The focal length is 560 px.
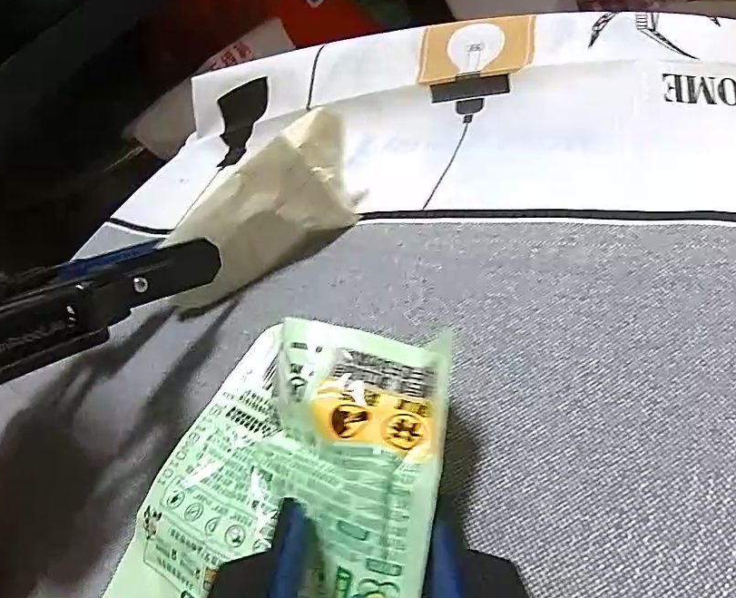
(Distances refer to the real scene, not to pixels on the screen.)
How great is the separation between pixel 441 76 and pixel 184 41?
1.532 ft

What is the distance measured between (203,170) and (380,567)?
301 mm

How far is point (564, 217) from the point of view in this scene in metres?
0.179

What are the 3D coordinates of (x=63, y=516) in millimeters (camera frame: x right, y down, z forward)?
(-121, 82, 184)

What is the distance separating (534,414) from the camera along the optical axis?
0.435ft

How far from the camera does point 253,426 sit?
0.151m

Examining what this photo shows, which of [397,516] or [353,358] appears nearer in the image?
[397,516]

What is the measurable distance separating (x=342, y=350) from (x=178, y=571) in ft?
0.252

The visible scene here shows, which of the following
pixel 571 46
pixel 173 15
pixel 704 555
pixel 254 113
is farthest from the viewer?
pixel 173 15

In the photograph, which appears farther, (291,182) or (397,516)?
(291,182)

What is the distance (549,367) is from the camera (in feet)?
0.462

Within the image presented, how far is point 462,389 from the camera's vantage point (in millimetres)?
149

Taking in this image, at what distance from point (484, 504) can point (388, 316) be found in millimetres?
76

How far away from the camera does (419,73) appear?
0.266 m

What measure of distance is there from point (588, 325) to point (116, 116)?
552 mm

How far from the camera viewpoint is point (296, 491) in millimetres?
125

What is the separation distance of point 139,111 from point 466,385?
0.502 m

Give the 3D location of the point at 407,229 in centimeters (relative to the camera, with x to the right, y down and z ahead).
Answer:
(1.5, -2.7, 21.2)

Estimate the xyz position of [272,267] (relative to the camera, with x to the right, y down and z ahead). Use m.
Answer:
(-0.040, -0.014, 0.233)

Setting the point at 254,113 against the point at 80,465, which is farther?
the point at 254,113

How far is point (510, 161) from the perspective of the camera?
213 millimetres

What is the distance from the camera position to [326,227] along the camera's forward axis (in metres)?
0.230

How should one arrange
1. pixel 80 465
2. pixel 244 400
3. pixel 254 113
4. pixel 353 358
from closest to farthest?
pixel 353 358, pixel 244 400, pixel 80 465, pixel 254 113
